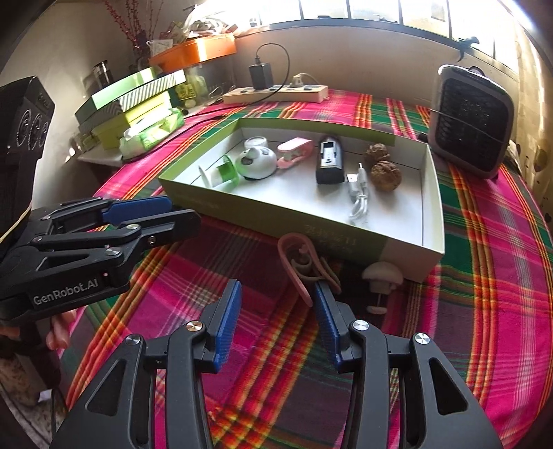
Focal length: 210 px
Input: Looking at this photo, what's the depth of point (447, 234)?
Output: 13.7 cm
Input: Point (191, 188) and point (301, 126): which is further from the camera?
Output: Point (301, 126)
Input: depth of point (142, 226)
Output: 10.3 cm
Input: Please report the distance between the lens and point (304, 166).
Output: 21.5 cm
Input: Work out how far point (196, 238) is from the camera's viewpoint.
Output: 17.5 cm
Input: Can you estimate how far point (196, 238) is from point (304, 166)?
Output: 13.0 cm
